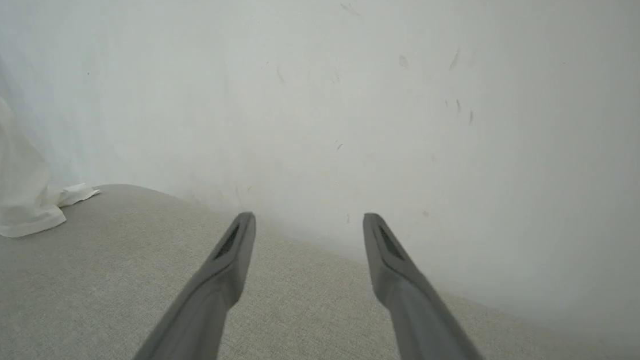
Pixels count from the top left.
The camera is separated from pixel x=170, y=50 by 0.556 metres.
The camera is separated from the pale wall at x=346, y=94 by 0.418 metres.
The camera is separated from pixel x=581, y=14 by 0.275 metres.
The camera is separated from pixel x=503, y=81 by 0.324 metres.
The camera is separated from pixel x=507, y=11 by 0.302 metres.
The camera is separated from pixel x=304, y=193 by 0.520 metres.
